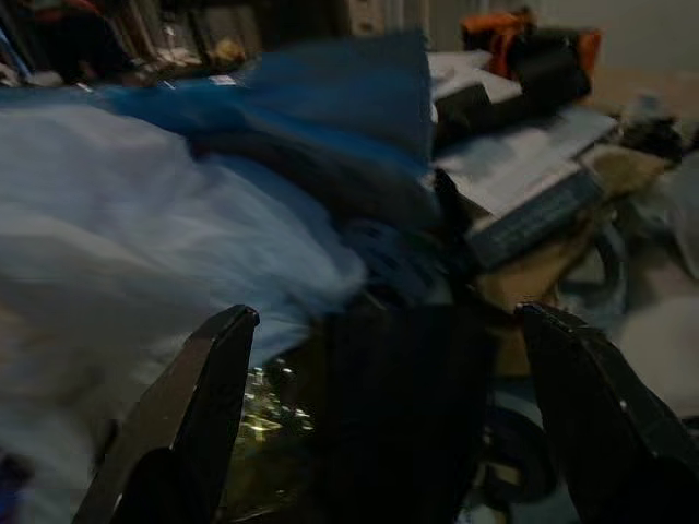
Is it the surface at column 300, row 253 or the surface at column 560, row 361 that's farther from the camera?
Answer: the surface at column 300, row 253
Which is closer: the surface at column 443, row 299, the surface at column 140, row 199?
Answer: the surface at column 140, row 199
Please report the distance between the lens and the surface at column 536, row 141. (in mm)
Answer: ~315 mm
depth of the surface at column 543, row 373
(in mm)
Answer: ~98 mm
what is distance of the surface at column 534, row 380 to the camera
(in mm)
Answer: ~103 mm
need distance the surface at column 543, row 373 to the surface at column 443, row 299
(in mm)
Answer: ~179 mm
